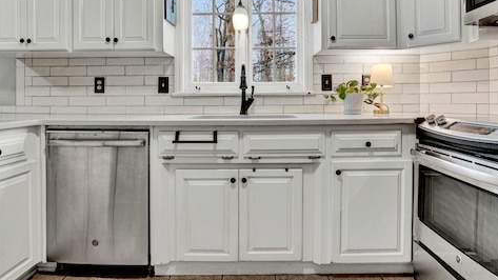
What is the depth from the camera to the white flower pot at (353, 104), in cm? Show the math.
Edge pixels: (353, 93), (353, 114)
True size parallel to the image plane ≈ 14.7 cm
Size in the image = 114 - 93 = 21 px
Focal length ≈ 380 px
Depth = focal length * true size / size in the image = 380 * 14.7 / 21 = 266.0 cm
